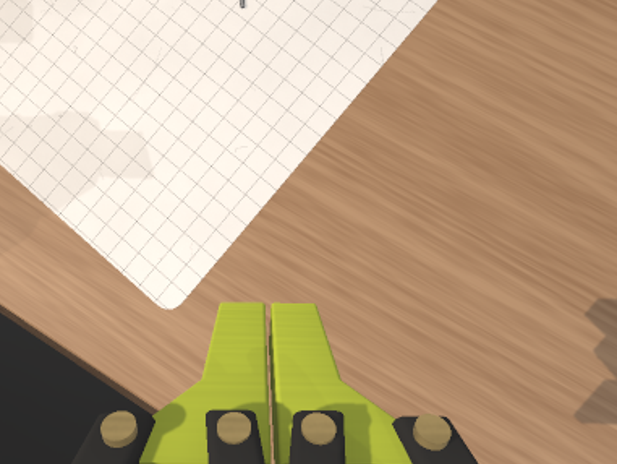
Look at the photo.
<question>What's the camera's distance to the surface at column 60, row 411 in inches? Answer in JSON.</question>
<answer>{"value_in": 31.4}</answer>
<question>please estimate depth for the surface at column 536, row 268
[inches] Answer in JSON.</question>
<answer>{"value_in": 12.4}</answer>
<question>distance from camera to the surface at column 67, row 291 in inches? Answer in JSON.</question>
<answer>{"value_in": 12.1}</answer>
